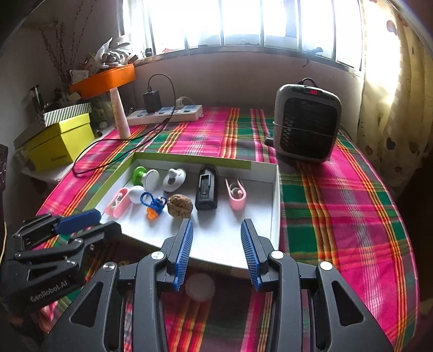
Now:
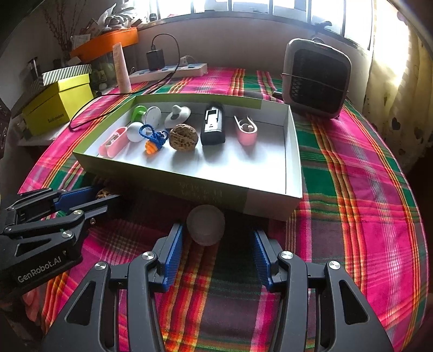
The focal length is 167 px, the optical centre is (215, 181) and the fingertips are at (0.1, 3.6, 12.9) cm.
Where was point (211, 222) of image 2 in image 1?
[204, 285]
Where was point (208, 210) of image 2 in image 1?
[200, 277]
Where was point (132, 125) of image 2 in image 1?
[134, 189]
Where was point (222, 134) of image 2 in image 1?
[214, 202]
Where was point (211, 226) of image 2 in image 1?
[204, 288]
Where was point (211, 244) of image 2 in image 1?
[205, 301]
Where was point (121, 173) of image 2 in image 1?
[127, 239]
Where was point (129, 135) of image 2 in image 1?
[131, 198]
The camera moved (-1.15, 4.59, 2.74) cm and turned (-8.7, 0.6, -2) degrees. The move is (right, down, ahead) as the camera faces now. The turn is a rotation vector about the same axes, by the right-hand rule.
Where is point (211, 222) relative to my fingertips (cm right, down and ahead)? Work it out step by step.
In image 1: (204, 285)
Lens distortion: too large to triangulate
Depth: about 11.2 cm
Right of the camera = (x - centre x) * depth / focal length = (211 - 215) * 11.2 / 167 = -0.3 cm
Down from the camera = (y - centre y) * depth / focal length = (222 - 181) * 11.2 / 167 = 2.7 cm
From the fingertips = (right, down, depth) - fingertips = (-0.3, 2.7, 11.2) - (0.1, 3.6, 12.9) = (-0.4, -0.9, -1.7) cm
Between the fingers? maybe
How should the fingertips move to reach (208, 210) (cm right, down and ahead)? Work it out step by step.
In image 1: (200, 277)
Lens distortion: too large to triangulate
Depth: about 11.7 cm
Right of the camera = (x - centre x) * depth / focal length = (208 - 215) * 11.7 / 167 = -0.5 cm
Down from the camera = (y - centre y) * depth / focal length = (210 - 181) * 11.7 / 167 = 2.0 cm
From the fingertips = (right, down, depth) - fingertips = (-0.5, 2.0, 11.7) - (0.1, 3.6, 12.9) = (-0.6, -1.6, -1.2) cm
Between the fingers? no
